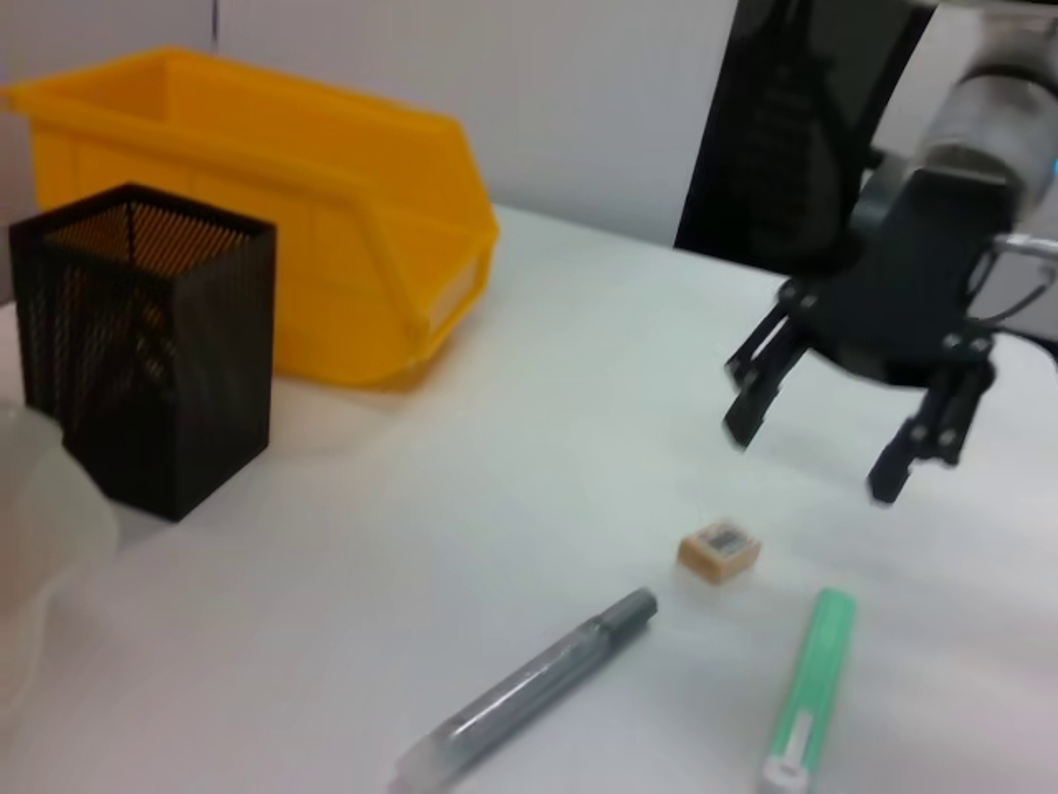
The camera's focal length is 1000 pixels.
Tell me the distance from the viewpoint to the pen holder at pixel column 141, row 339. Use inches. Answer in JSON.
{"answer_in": 14.5}
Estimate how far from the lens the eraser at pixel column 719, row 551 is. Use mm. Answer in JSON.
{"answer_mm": 430}
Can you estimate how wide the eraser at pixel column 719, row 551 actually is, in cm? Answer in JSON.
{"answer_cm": 2.7}
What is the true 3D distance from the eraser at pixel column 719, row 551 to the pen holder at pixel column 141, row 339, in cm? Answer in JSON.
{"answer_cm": 24.7}
